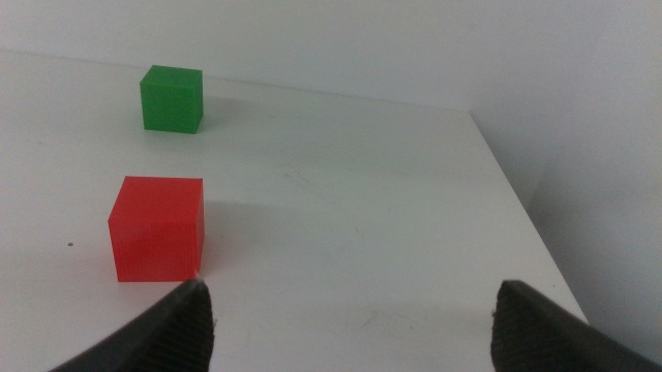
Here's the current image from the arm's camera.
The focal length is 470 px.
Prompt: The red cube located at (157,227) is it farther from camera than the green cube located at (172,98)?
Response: no

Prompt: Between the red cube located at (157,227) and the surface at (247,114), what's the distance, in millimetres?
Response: My estimate is 283 millimetres.

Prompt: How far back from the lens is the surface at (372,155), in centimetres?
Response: That's 51.3 centimetres.

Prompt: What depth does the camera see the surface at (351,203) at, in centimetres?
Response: 42.6 centimetres from the camera.

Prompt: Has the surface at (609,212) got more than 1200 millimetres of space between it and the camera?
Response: no

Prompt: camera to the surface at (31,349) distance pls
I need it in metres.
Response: The camera is 0.260 metres from the surface at (31,349).

